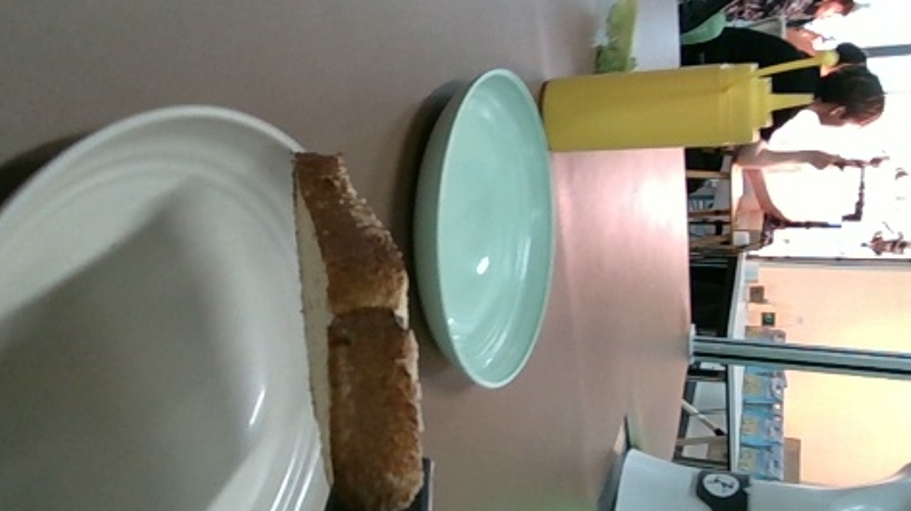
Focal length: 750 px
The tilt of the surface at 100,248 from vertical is 87 deg.
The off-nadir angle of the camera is 66 deg.
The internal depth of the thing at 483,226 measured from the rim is 0.9 inches.
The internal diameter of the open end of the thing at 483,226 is 7.5 inches.
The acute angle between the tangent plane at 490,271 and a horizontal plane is 4 deg.
